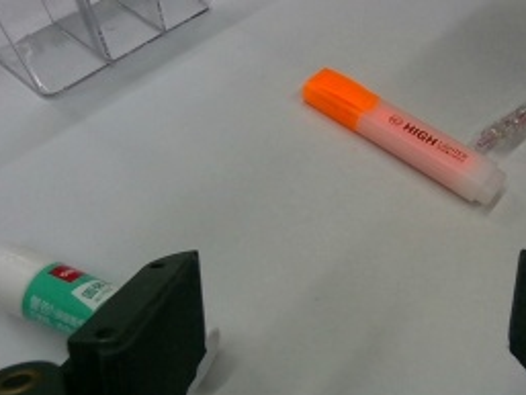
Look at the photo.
object width the orange highlighter near x=336, y=97 = 2.3 cm.
the orange highlighter near x=336, y=97 tip-to-tip length = 12.2 cm.
the orange highlighter near x=336, y=97 depth (from camera) = 24.7 cm.
